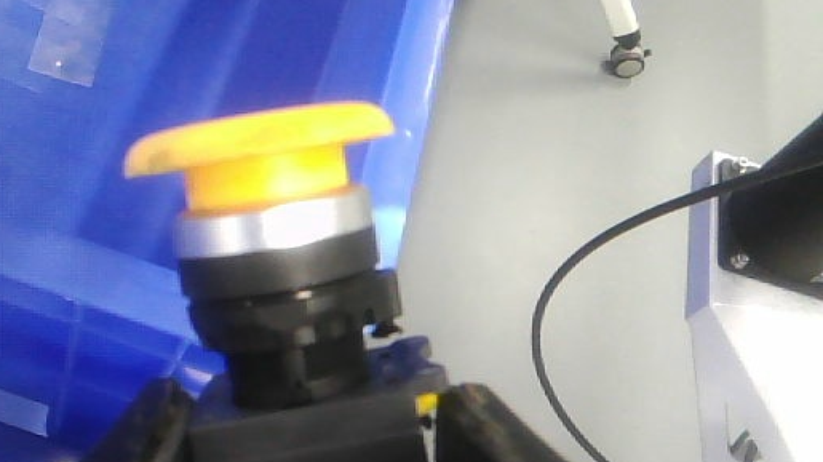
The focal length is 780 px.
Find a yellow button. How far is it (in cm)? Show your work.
Location: (274, 157)
Edges: (253, 114), (268, 203)
Size in the image = sqrt((268 - 253)**2 + (203 - 114)**2) = 90 px
Actual size ~ 1.1 cm
Distance = focal length * actual size / size in the image = 780 * 1.1 / 90 = 9.5 cm
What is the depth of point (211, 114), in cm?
40.3
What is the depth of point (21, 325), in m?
0.21
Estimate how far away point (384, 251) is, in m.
0.20
